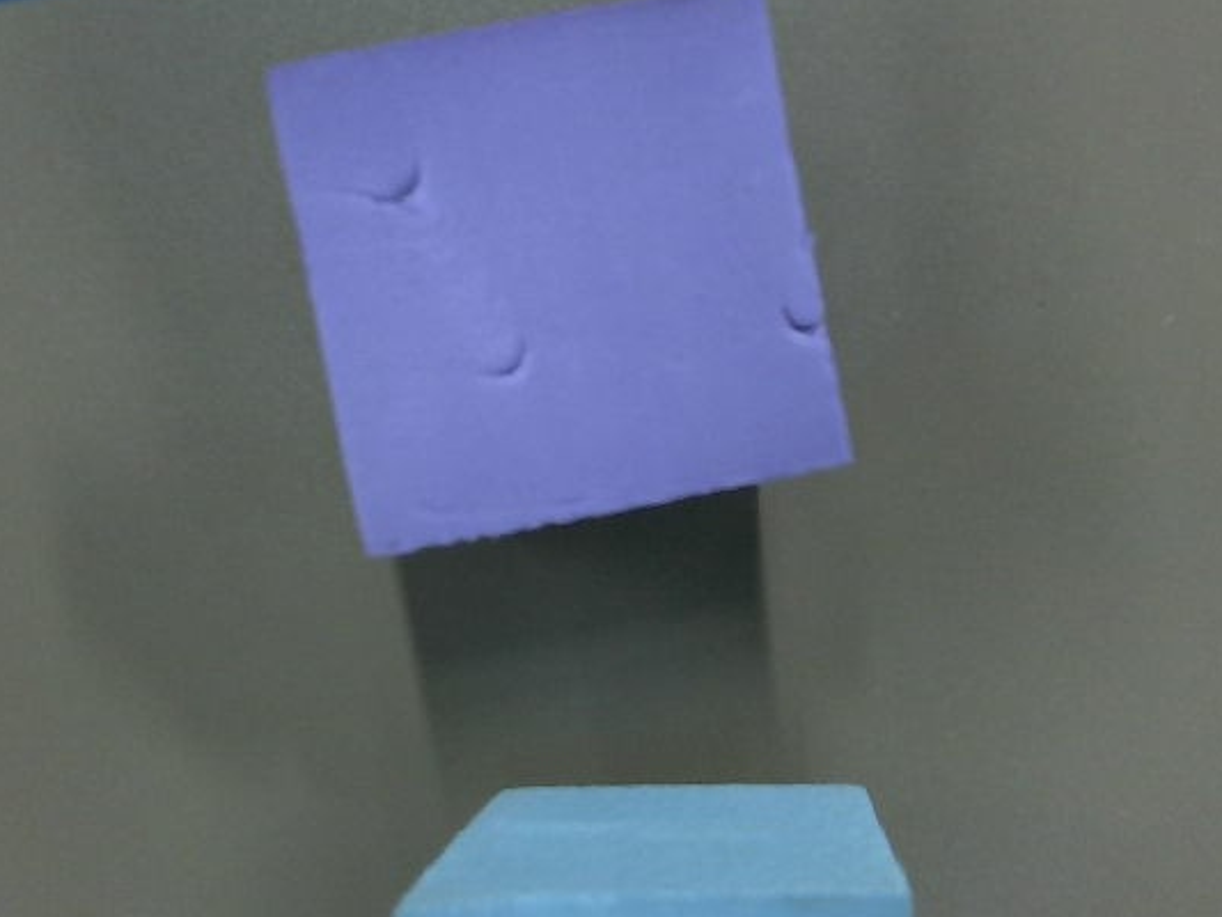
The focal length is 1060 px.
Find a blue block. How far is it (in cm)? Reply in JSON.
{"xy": [654, 902], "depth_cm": 11.6}
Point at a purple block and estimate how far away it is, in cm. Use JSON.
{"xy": [562, 262], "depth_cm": 12.8}
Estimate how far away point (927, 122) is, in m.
0.188
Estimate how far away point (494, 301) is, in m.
0.128
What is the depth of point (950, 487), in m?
0.192
